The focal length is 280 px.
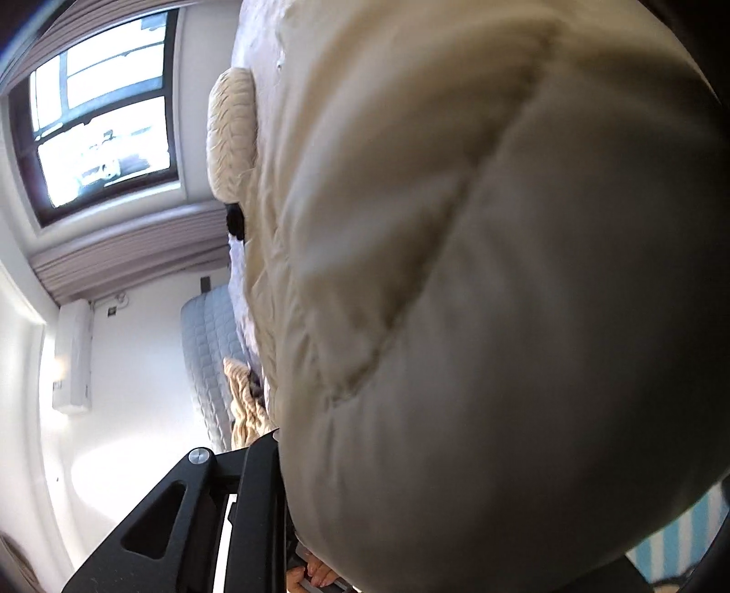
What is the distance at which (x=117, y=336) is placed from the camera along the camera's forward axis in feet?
5.057

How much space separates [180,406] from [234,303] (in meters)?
0.787

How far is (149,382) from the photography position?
4.802 ft

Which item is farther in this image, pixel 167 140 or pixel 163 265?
pixel 163 265

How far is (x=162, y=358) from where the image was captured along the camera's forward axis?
1.592m

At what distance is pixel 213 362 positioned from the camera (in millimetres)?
1455

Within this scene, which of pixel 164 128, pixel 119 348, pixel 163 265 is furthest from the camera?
pixel 163 265

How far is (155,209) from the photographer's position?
1.526 metres

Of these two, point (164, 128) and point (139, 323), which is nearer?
point (164, 128)

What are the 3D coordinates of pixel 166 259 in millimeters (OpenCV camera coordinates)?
(-1499, -415, 1818)

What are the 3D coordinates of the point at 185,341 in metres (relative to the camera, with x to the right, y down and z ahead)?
(-1.090, 0.185, 1.547)

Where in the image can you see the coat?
(479, 297)

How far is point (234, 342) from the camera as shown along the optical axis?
1.504 meters

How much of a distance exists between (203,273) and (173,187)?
31.74 inches

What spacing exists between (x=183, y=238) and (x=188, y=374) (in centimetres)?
99.9

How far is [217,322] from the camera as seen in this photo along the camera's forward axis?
1591mm

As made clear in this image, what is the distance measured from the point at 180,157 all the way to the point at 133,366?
145.0 centimetres

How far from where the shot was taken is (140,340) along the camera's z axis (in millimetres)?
1598

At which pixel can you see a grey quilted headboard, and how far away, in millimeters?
(205, 356), 1480 millimeters
